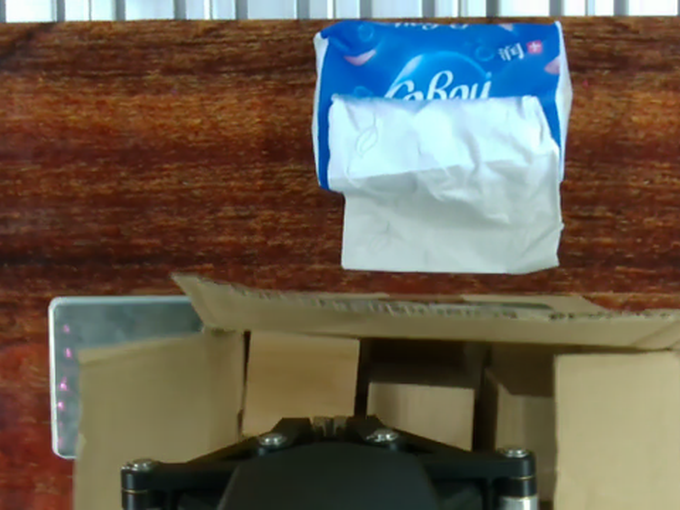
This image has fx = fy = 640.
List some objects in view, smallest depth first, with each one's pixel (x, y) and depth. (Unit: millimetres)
blue tissue pack: [400, 61]; 371 mm
white tissue: [435, 186]; 374 mm
silver electronic device: [77, 323]; 417 mm

